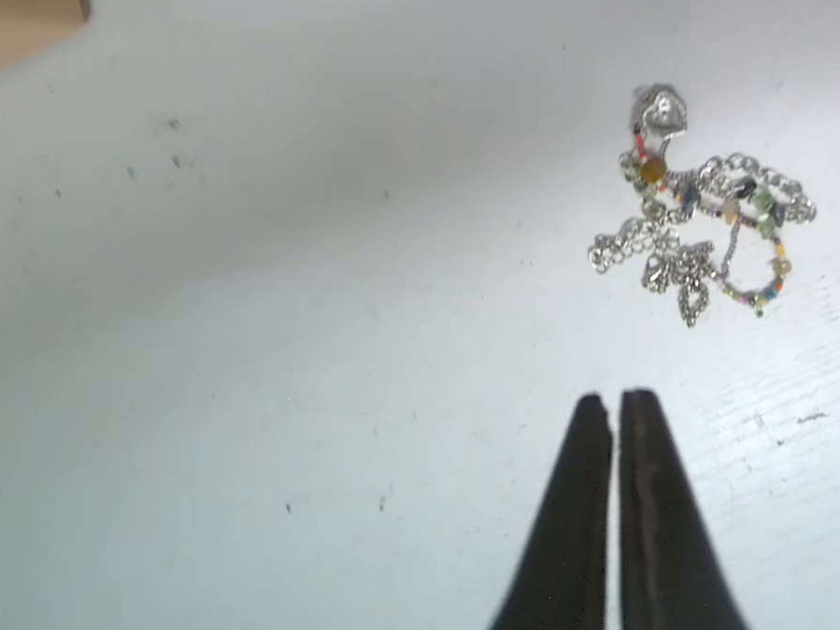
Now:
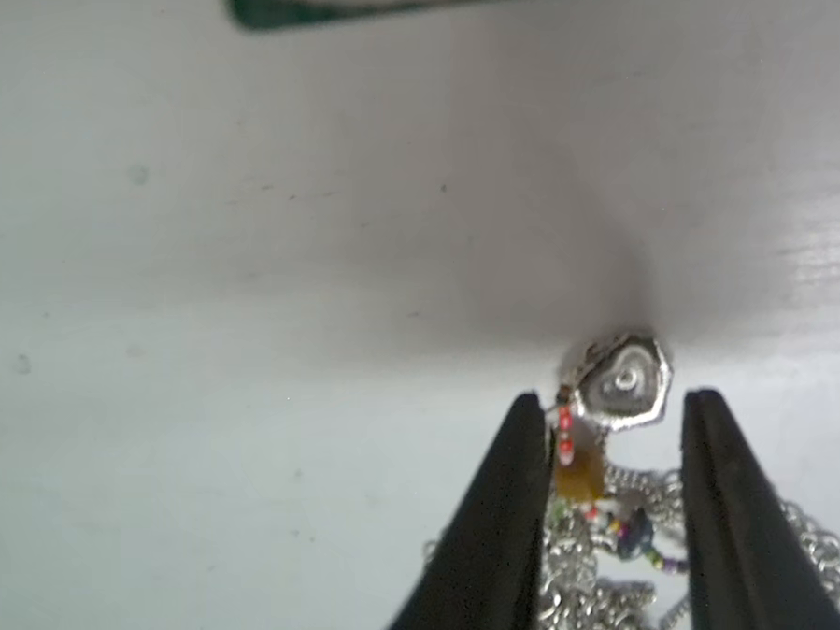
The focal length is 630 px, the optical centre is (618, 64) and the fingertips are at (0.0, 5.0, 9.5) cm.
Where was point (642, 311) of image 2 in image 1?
[665, 74]
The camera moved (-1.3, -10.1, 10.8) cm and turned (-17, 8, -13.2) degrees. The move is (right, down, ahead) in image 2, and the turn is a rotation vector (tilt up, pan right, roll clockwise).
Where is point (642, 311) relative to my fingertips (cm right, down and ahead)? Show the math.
Same point in image 1: (665, 74)
Lens distortion: small
Without the rotation = (665, 74) rotated by (17, -8, 13.2) degrees = (596, -116)
Disparity in y = -116 − 311 = -427 px
Pixels from centre = -116 − 64 = -180 px
Depth = (focal length × move down − pixels from centre × move ahead) ÷ disparity = (630 × (-10.1) − (-180) × 10.8) ÷ (-427) = (-6363 − (-1944)) ÷ (-427) = -4419 ÷ (-427) = 10.3 cm
Right of the camera ≈ 0.4 cm
Down from the camera ≈ 3.8 cm
From the fingertips = (right, down, depth) − fingertips = (0.4, 3.8, 10.3) − (0.0, 5.0, 9.5) = (0.4, -1.2, 0.8) cm
Between the fingers? maybe
